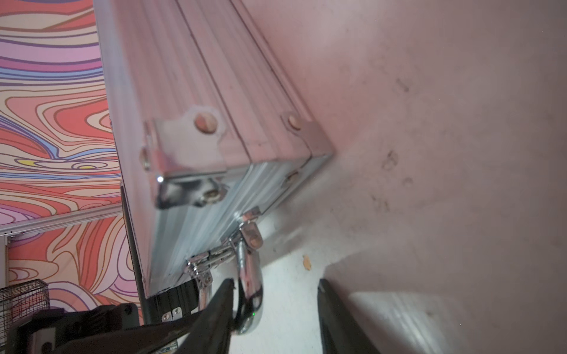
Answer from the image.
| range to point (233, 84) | 7.1 centimeters |
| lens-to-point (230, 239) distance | 10.5 centimeters |
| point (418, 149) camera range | 5.9 centimeters |
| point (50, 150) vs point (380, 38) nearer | point (380, 38) |
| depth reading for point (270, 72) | 8.6 centimeters |
